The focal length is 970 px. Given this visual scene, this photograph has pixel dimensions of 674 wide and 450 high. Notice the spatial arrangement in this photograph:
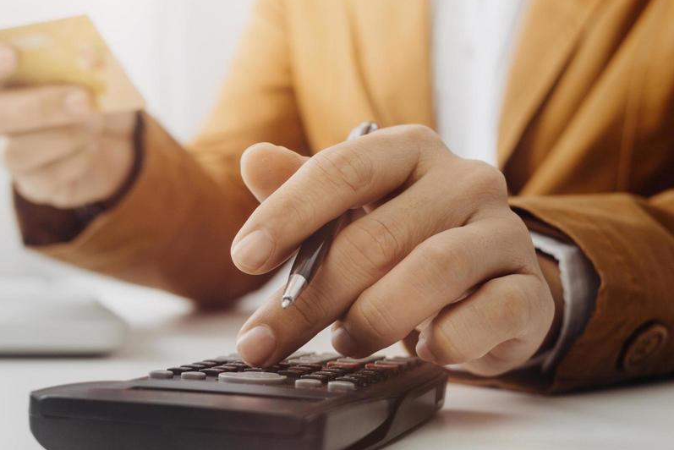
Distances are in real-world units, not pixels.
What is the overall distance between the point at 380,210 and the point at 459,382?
170 mm

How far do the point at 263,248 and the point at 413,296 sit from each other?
0.25ft

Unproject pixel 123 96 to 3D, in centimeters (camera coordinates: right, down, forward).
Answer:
(-16, -10, 71)

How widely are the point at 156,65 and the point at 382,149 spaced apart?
1.45 meters

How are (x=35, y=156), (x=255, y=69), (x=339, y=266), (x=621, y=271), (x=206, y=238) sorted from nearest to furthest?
(x=339, y=266) → (x=621, y=271) → (x=35, y=156) → (x=206, y=238) → (x=255, y=69)

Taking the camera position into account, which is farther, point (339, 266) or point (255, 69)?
point (255, 69)

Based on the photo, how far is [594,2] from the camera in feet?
3.38

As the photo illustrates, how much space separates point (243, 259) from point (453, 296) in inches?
4.2

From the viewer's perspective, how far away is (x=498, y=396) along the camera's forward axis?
0.58 metres

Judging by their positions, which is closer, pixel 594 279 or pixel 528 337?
pixel 528 337

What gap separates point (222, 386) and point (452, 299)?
13 centimetres

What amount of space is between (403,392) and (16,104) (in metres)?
0.47

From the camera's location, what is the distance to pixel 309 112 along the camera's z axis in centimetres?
128

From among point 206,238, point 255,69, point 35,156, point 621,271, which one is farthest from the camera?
point 255,69

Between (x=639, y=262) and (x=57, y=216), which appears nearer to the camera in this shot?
(x=639, y=262)

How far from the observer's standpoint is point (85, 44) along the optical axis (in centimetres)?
67

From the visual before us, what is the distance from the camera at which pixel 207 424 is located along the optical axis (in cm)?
35

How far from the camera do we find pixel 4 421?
465mm

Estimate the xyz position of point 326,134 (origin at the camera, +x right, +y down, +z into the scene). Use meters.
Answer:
(-0.01, -0.12, 1.26)

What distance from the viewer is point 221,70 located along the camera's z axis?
1.91 meters

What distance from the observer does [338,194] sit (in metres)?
0.45

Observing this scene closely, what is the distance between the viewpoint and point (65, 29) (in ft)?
2.13

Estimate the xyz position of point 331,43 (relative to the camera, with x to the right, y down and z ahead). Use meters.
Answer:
(-0.01, -0.23, 1.22)
